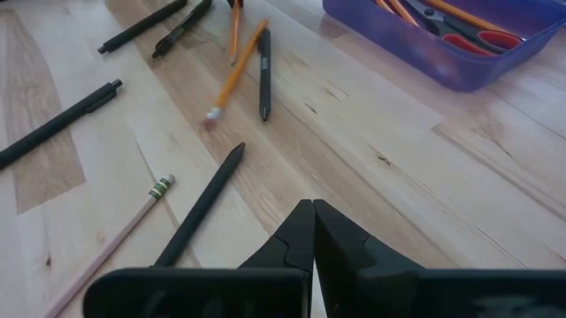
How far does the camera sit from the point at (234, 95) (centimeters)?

It's 26.3 centimeters away.

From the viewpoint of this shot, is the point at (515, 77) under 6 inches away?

nope

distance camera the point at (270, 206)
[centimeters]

19.4 centimeters.

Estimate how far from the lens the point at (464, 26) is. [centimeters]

Estimated at 30.2 centimeters.

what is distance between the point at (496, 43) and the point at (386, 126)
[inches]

approx 6.5 inches

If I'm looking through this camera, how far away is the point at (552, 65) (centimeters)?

The depth is 27.3 centimeters.

